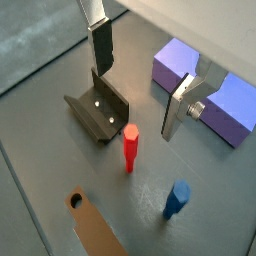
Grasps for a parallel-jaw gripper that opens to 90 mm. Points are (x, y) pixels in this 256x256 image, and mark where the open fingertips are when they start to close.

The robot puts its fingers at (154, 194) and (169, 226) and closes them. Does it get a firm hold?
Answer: No

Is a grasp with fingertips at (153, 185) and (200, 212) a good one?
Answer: Yes

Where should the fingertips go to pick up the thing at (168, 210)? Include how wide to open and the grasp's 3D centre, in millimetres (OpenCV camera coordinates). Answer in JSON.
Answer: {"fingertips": [[164, 183], [188, 216]], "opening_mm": 44, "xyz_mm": [71, 76, 218]}

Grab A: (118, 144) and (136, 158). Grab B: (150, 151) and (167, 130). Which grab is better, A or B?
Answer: A

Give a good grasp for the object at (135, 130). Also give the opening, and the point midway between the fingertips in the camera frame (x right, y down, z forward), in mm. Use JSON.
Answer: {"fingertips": [[117, 144], [144, 146]], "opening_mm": 44, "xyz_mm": [10, 22, 254]}

